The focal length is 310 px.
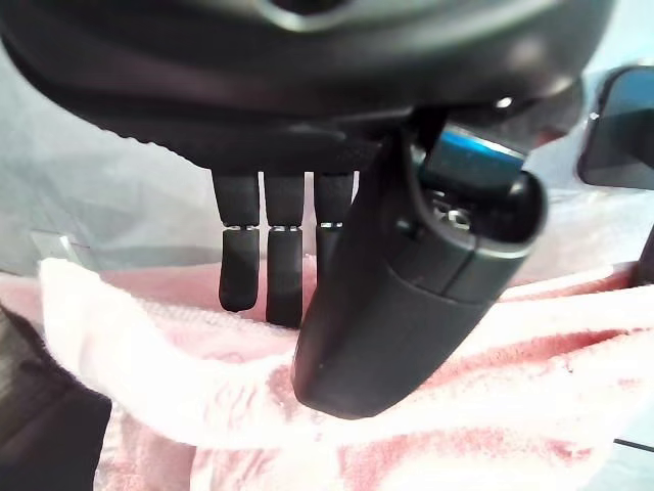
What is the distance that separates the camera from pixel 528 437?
0.491 ft

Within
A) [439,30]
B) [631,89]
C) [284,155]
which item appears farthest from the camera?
[631,89]

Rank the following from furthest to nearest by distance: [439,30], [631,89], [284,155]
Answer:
[631,89]
[284,155]
[439,30]

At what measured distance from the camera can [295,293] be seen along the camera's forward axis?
0.499 feet

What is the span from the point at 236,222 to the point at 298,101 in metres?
0.103

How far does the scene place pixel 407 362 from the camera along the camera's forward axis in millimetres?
65

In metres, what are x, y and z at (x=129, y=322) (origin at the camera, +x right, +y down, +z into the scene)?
(-0.096, 0.033, 0.148)

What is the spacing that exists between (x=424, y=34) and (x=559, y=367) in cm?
15.5

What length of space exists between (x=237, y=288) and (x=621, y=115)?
0.201m

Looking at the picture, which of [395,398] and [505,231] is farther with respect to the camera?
[395,398]

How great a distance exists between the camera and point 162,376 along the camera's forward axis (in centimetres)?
14.2

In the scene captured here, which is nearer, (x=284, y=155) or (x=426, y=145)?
(x=426, y=145)

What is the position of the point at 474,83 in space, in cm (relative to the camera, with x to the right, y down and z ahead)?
(2.0, -2.4, 4.2)

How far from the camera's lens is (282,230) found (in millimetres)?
147

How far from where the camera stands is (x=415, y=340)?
61 mm

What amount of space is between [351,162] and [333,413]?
0.072 meters

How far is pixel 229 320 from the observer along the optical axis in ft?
0.483

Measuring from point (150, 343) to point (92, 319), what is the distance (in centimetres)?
4.4

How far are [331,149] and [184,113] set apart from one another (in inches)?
1.19

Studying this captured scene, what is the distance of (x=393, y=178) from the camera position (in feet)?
0.173

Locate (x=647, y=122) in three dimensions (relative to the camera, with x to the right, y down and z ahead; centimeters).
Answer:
(15.2, -6.3, 14.4)

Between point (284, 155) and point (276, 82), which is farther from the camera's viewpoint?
point (284, 155)

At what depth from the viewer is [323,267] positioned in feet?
0.495
